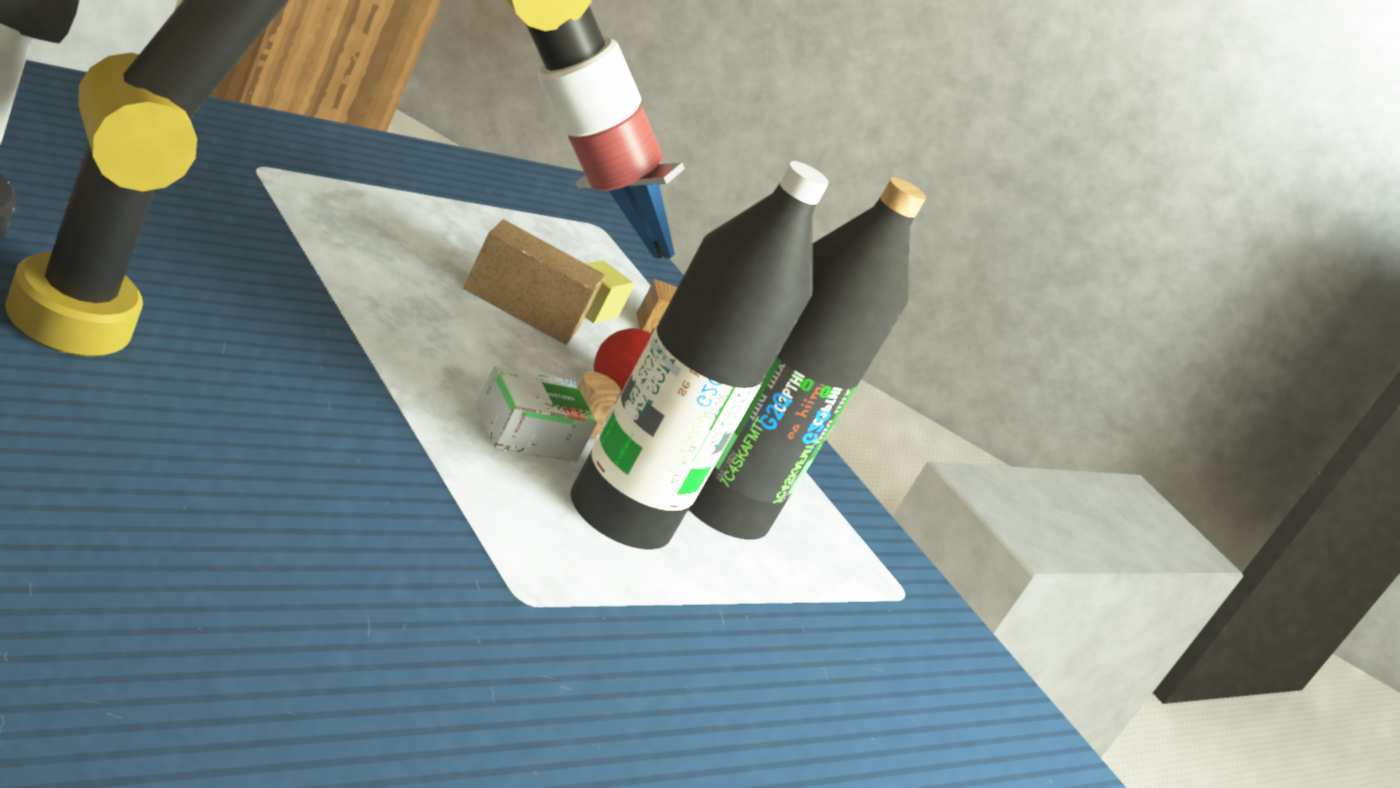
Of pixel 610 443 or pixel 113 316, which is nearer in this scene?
pixel 113 316

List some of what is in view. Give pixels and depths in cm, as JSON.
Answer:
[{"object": "box", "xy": [533, 281], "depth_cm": 143.6}]

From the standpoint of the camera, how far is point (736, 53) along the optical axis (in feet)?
12.876

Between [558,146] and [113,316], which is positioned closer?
[113,316]

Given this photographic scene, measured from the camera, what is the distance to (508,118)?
4.131m

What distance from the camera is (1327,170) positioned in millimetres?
3675

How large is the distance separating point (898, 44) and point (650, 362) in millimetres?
2806

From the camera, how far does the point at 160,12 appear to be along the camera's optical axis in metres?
3.265

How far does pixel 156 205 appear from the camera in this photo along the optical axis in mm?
1325

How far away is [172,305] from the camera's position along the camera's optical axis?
121.2cm

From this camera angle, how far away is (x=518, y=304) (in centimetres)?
144.7

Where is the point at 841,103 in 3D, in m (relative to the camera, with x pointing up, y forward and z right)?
(0.701, 3.902, 0.341)

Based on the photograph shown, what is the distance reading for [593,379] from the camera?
1.322 meters

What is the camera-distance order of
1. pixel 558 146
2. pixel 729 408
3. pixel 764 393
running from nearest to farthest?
pixel 729 408
pixel 764 393
pixel 558 146

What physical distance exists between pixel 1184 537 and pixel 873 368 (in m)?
1.475

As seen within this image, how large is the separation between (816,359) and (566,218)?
1.788 ft

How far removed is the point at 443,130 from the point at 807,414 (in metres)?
3.106

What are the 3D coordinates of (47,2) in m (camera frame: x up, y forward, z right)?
(0.258, 1.067, -0.430)
